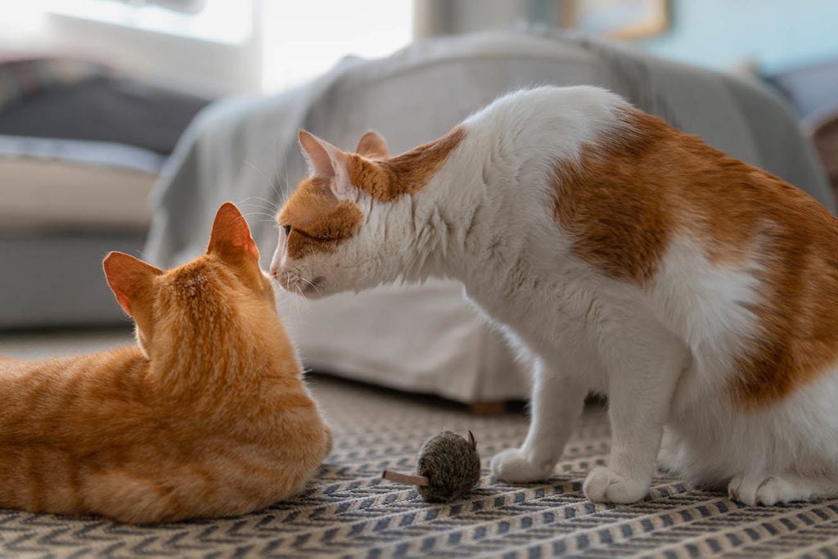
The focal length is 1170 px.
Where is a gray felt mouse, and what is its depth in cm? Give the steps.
Pixel: (443, 467)
Opposite edges: (385, 479), (477, 452)
Span in pixels = √((477 - 385)² + (479 - 452)²) = 96 px
Physical span ≈ 6.5 cm
Depth = focal length · physical span / span in pixels = 1170 · 6.5 / 96 = 79.2 cm
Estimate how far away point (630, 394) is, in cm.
77.5
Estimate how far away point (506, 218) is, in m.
0.80
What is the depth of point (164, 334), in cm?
75.0
